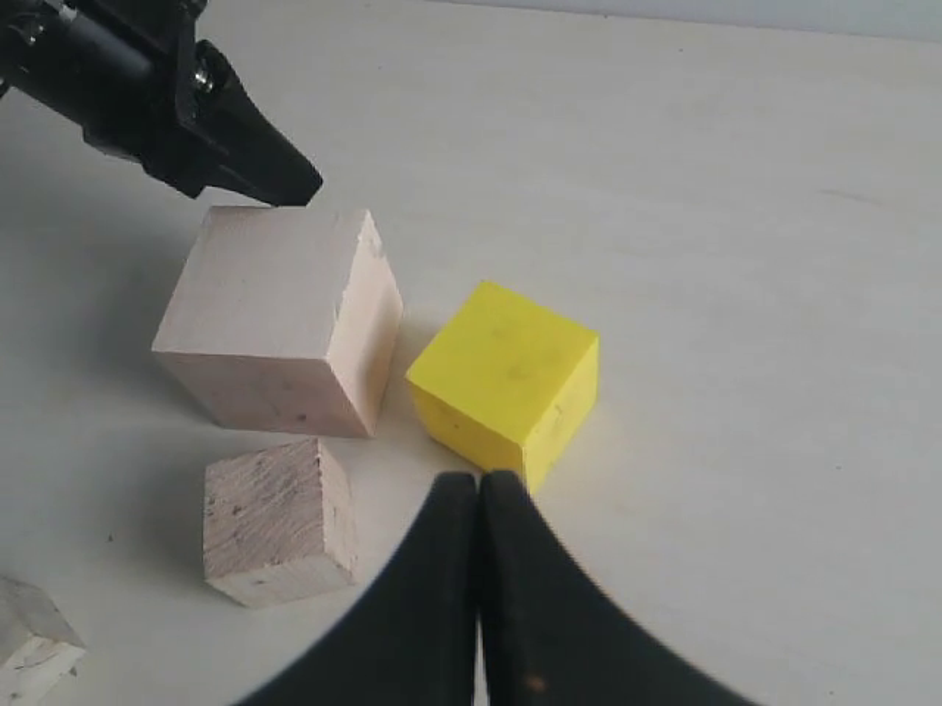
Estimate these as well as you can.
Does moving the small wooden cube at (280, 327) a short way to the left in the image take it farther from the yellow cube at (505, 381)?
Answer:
yes
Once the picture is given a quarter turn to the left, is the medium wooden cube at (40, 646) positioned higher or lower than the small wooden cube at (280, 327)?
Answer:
lower
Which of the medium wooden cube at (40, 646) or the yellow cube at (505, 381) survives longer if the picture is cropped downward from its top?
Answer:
the medium wooden cube
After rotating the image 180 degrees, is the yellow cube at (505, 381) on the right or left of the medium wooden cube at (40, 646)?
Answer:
left
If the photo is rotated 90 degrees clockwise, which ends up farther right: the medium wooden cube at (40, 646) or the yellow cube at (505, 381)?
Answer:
the yellow cube
